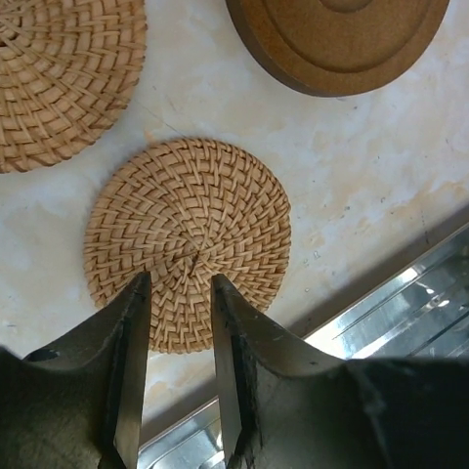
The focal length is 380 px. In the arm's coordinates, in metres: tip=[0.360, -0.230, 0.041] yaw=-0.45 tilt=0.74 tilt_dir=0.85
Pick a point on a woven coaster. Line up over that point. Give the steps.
Woven coaster: at (194, 210)
Where the gripper would land: (170, 270)
Offset right in the image ≈ 0.011 m
Offset up in the image ≈ 0.026 m
Image right, in the arm's axes = (cos(yaw), sin(yaw)) = (cos(-0.45), sin(-0.45)) = (0.900, -0.435)
Image up, in the arm's axes = (-sin(yaw), cos(yaw)) = (0.435, 0.900)
Move = offset right × image right + offset up × image up = 0.011 × (0.900, -0.435) + 0.026 × (0.435, 0.900) = (0.021, 0.019) m
Target = tip + move = (0.360, -0.230) + (0.021, 0.019) = (0.381, -0.211) m
Distance to move = √(0.021² + 0.019²) = 0.028 m
Lined up already (within 0.02 m)? 0.028 ≥ 0.02, so no
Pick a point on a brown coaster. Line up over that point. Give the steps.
Brown coaster: at (326, 48)
Where the gripper would land: (170, 270)
Offset right in the image ≈ 0.069 m
Offset up in the image ≈ 0.096 m
Image right, in the arm's axes = (cos(yaw), sin(yaw)) = (cos(-0.45), sin(-0.45)) = (0.900, -0.435)
Image up, in the arm's axes = (-sin(yaw), cos(yaw)) = (0.435, 0.900)
Move = offset right × image right + offset up × image up = 0.069 × (0.900, -0.435) + 0.096 × (0.435, 0.900) = (0.104, 0.056) m
Target = tip + move = (0.360, -0.230) + (0.104, 0.056) = (0.464, -0.174) m
Distance to move = √(0.104² + 0.056²) = 0.118 m
Lined up already (within 0.02 m)? 0.118 ≥ 0.02, so no
